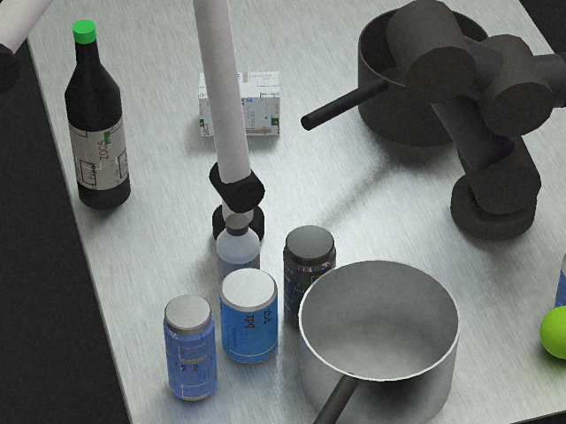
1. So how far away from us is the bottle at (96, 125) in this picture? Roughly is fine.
2.0 metres
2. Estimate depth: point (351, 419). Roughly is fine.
1.8 metres
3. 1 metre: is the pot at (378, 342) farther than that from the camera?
yes
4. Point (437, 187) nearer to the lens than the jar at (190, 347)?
no
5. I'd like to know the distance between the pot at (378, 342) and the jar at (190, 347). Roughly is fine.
0.3 metres
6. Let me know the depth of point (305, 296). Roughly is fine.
1.8 metres
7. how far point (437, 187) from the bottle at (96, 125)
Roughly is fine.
0.5 metres
